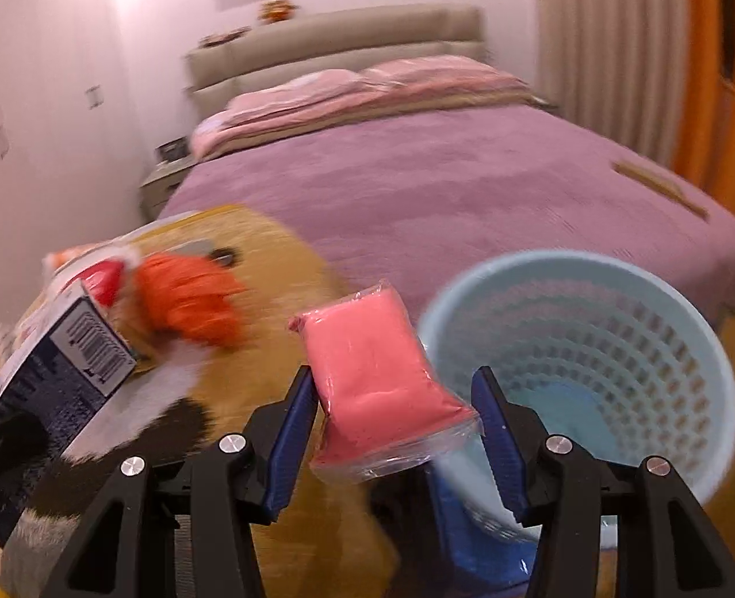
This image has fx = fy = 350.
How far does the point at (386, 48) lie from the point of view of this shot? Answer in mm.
Maybe 1741 mm.
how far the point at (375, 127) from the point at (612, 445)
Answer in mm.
Approximately 1395 mm.
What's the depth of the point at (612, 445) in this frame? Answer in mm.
It's 318 mm away.
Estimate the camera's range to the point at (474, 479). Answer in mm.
I'd say 171 mm.
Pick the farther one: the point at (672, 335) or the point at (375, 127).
It's the point at (375, 127).
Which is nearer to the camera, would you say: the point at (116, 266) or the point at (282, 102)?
The point at (116, 266) sits closer.
